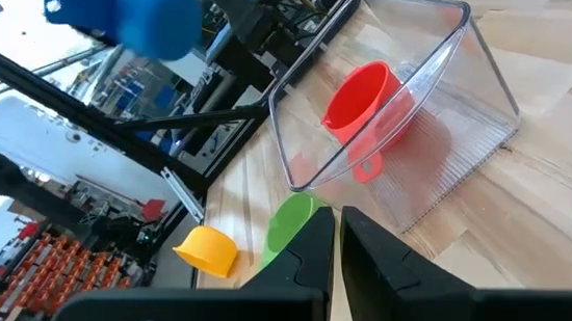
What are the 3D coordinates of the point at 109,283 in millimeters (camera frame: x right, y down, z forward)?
(-1934, 1352, 3775)

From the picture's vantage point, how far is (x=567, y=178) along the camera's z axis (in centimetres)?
18.6

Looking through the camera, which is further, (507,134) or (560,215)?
(507,134)

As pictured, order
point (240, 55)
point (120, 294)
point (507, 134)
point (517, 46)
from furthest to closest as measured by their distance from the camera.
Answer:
point (240, 55)
point (517, 46)
point (507, 134)
point (120, 294)

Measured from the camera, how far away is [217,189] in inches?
29.29

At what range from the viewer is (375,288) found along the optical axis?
2.61 inches

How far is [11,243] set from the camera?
3466 millimetres

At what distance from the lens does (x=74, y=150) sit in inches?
168.12

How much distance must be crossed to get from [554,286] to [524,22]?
0.23 m

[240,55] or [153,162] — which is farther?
[240,55]

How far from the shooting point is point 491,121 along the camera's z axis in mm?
235

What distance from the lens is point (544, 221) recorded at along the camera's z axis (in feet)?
0.60

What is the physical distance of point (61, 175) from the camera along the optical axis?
4.21m

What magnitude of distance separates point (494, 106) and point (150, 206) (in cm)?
490.9

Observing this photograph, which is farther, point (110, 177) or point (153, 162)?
point (110, 177)

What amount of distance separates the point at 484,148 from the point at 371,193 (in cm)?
9.5

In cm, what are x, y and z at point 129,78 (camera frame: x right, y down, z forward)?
(-194.4, -102.3, 430.1)

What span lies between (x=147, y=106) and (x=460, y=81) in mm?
4671

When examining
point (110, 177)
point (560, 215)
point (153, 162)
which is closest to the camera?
point (560, 215)

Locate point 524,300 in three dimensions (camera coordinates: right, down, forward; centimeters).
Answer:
(2.4, 1.4, 3.2)

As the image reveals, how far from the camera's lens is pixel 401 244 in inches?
2.97

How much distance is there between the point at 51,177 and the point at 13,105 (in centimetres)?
89.3

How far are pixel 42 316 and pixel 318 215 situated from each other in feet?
12.85
